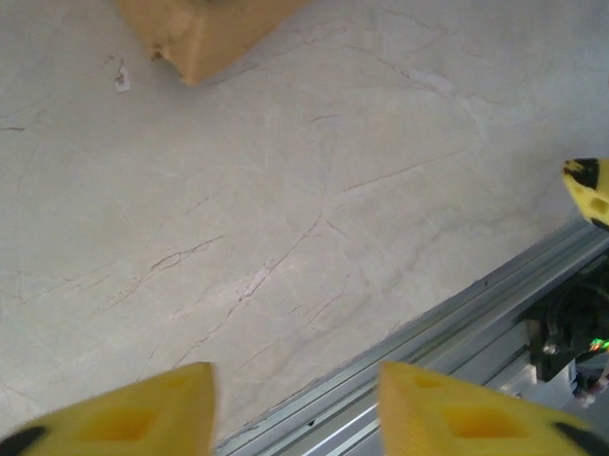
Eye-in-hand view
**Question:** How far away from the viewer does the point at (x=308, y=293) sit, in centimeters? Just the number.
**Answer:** 20.4

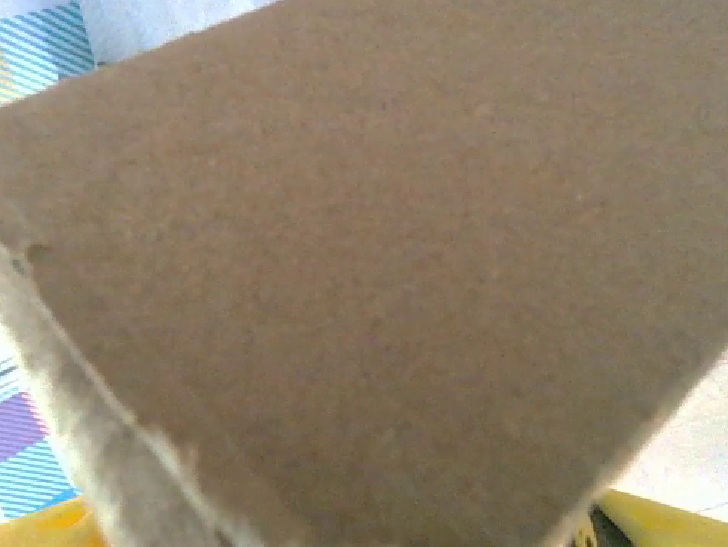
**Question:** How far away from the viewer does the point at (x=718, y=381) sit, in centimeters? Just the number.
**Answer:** 19.0

